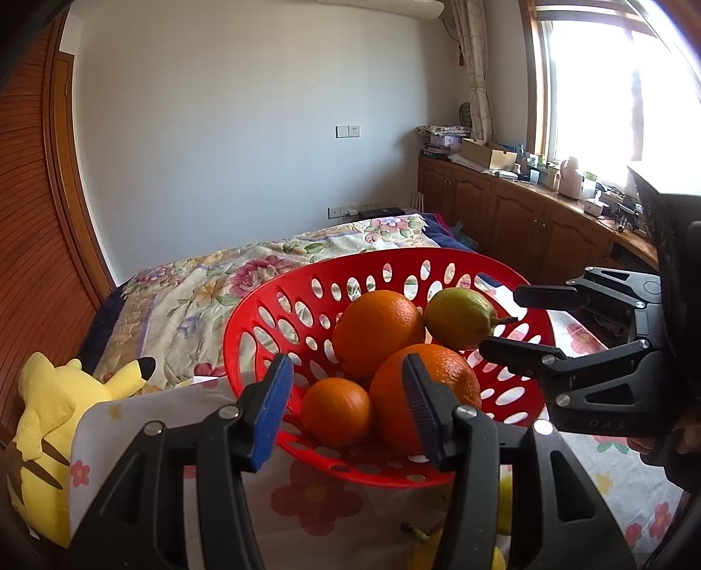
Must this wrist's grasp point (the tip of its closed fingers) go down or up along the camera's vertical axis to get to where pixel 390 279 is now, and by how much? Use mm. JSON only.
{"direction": "up", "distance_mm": 48}

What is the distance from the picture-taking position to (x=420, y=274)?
0.28 metres

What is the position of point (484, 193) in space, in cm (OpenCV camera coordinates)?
(82.5, -59.0, 140.6)

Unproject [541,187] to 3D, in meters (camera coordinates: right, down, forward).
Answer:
(1.101, -0.587, 1.155)

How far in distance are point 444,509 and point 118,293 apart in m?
1.20

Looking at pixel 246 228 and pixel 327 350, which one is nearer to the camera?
pixel 327 350

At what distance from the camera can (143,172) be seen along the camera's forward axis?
125.1cm

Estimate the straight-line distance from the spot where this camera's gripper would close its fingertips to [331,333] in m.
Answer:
0.14

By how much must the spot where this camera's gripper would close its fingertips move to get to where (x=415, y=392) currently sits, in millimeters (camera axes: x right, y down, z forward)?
(26, 4, -36)

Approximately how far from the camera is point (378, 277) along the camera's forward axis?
11.32 inches

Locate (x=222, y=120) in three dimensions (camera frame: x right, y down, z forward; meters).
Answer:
(-0.786, -1.071, 1.305)

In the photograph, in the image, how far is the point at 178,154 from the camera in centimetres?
130.7

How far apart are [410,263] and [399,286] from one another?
0.03 m

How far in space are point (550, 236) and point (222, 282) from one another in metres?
1.49

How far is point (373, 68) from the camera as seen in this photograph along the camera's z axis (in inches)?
54.98

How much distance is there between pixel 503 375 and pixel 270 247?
1022 millimetres

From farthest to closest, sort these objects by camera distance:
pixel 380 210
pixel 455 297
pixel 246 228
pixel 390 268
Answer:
pixel 380 210 → pixel 246 228 → pixel 390 268 → pixel 455 297

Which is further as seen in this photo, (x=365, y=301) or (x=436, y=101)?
(x=436, y=101)

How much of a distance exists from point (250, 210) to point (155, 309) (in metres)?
1.17

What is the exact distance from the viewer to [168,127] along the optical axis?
117.2 centimetres

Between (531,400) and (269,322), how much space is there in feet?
0.71

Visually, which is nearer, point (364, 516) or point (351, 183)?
point (364, 516)

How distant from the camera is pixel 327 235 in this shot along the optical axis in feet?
3.75

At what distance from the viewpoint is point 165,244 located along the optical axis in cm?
158.7

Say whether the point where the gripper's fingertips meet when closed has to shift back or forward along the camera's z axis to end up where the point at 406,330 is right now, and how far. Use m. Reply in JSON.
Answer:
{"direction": "forward", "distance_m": 0.083}

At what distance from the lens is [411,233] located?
3.802 feet

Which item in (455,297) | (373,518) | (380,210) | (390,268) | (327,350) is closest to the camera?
(373,518)
